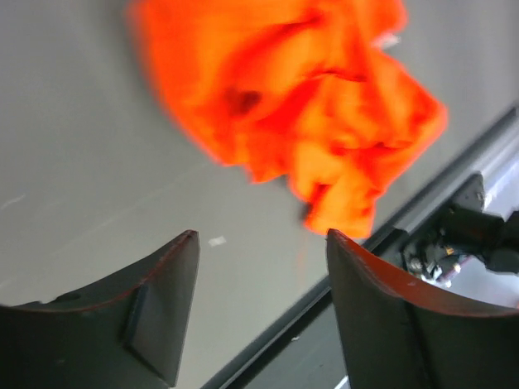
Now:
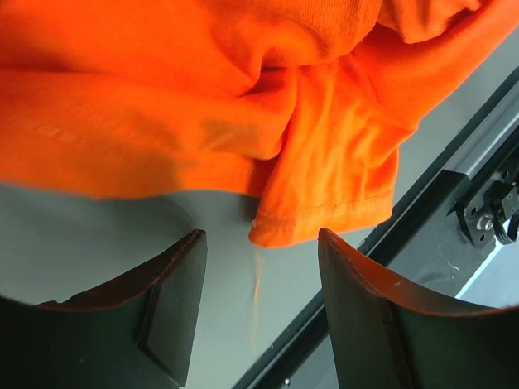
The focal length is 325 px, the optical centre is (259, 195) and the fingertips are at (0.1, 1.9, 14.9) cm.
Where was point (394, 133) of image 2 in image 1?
[372, 192]
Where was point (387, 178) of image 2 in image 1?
[367, 214]
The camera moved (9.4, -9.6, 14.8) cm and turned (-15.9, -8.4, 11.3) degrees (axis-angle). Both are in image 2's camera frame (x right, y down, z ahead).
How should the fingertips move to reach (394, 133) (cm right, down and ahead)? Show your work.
Match in image 1: (372, 192)
Lens distortion: small
Without the rotation = (372, 192) rotated by (15.9, 8.4, -11.3) degrees = (424, 66)
Disparity in y = 66 − 133 = -67 px
Pixels from centre = 66 − 195 = -129 px
Depth = (focal length × move down − pixels from centre × move ahead) / disparity = (325 × (-9.6) − (-129) × 14.8) / (-67) = (-3120 − (-1909.2)) / (-67) = -1210.8 / (-67) = 18.1 cm
Right of the camera = (x − centre x) × depth / focal length = (394 − 259) × 18.1 / 325 = 7.5 cm
Down from the camera = (y − centre y) × depth / focal length = (133 − 195) × 18.1 / 325 = -3.5 cm
From the fingertips = (right, down, depth) − fingertips = (7.5, -3.5, 18.1) − (0.1, 1.9, 14.9) = (7.4, -5.4, 3.2) cm
Is that point where the fingertips would close? no
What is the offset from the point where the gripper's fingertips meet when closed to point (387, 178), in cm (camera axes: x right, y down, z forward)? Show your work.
Match in image 1: (367, 214)
Lens distortion: small
Without the rotation = (367, 214) rotated by (15.9, 8.4, -11.3) degrees = (420, 92)
Disparity in y = 92 − 178 = -86 px
Pixels from centre = 92 − 195 = -103 px
Depth = (focal length × move down − pixels from centre × move ahead) / disparity = (325 × (-9.6) − (-103) × 14.8) / (-86) = (-3120 − (-1524.4)) / (-86) = -1595.6 / (-86) = 18.6 cm
Right of the camera = (x − centre x) × depth / focal length = (387 − 259) × 18.6 / 325 = 7.3 cm
Down from the camera = (y − centre y) × depth / focal length = (178 − 195) × 18.6 / 325 = -1.0 cm
From the fingertips = (right, down, depth) − fingertips = (7.3, -1.0, 18.6) − (0.1, 1.9, 14.9) = (7.2, -2.9, 3.7) cm
Is that point where the fingertips would close? no
